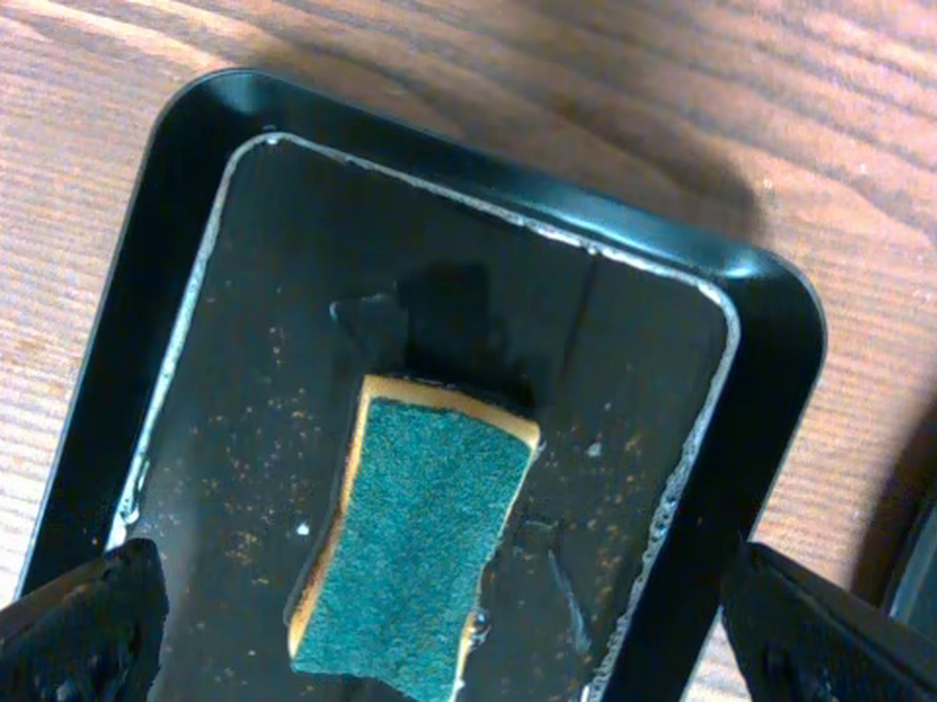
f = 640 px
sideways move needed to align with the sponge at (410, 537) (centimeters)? 0.9 cm to the left
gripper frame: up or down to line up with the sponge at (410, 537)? down
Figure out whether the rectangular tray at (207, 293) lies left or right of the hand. left
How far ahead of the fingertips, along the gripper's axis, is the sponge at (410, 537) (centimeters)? 7.3 cm
